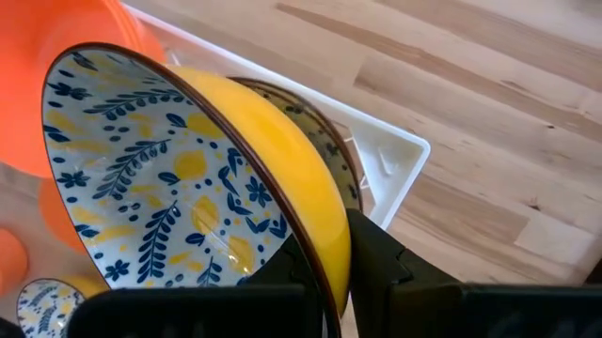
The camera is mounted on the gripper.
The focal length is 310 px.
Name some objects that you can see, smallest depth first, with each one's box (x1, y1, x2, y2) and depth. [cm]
orange plastic bowl: [0, 0, 165, 177]; 19.3 cm
white plastic dish rack: [125, 5, 430, 229]; 20.6 cm
orange cup: [39, 178, 87, 254]; 38.3 cm
orange cup: [0, 228, 28, 296]; 42.7 cm

